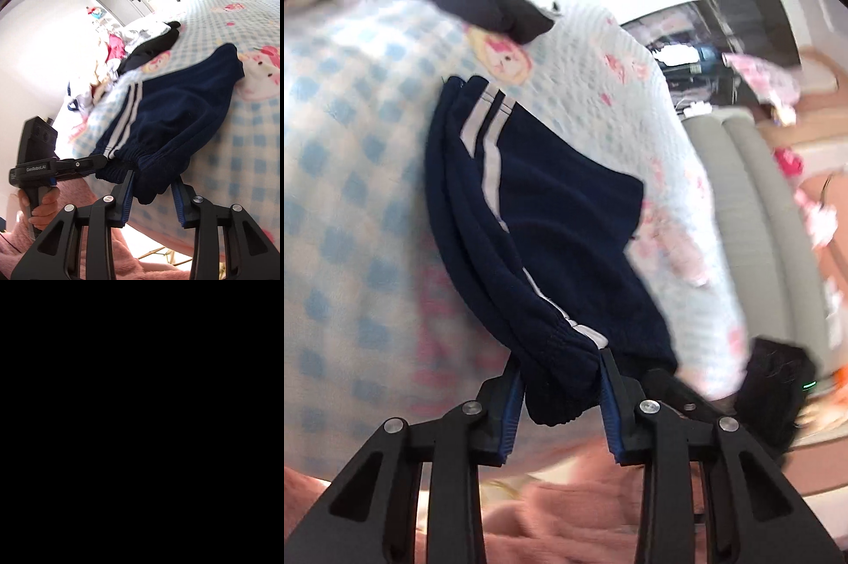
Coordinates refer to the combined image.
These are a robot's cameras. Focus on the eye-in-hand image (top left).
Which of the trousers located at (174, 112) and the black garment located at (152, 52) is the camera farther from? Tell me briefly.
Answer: Looks like the black garment.
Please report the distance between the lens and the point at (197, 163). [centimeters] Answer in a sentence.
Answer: The camera is 15 centimetres from the point at (197, 163).
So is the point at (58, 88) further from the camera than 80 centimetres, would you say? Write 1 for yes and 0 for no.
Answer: 1
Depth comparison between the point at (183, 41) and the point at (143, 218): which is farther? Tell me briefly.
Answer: Looks like the point at (183, 41).
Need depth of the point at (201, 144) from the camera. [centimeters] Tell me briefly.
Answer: Looks like 12 centimetres.
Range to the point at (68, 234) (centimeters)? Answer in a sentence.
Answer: The camera is 5 centimetres from the point at (68, 234).
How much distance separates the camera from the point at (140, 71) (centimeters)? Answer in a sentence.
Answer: Its depth is about 38 centimetres.
